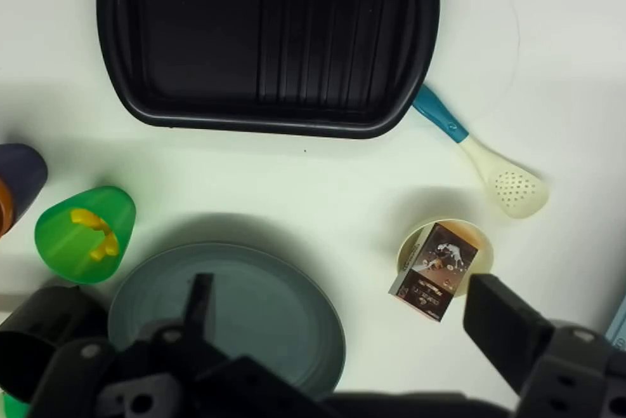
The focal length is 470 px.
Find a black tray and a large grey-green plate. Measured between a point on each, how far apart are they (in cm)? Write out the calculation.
Black tray: at (278, 127), depth ≈ 38.8 cm
Large grey-green plate: at (272, 298), depth ≈ 48.8 cm
Offset in the image plane ≈ 15.7 cm
Depth offset = 48.8 − 38.8 = 10.0 cm
Straight-line distance = √(offset in the image plane² + depth offset²) = √(15.7² + 10.0²) = 18.6 cm
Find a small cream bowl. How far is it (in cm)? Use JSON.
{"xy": [482, 260], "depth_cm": 41.7}
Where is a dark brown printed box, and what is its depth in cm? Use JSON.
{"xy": [436, 270], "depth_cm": 40.5}
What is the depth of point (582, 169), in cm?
39.6
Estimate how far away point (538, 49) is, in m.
0.358
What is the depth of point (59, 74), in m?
0.415
